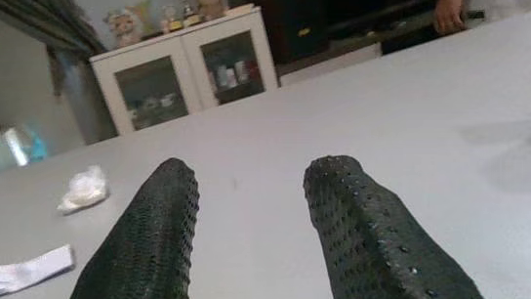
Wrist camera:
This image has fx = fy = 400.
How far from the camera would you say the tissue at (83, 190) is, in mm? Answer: approx. 496 mm
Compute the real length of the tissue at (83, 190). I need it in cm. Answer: approx. 6.5 cm
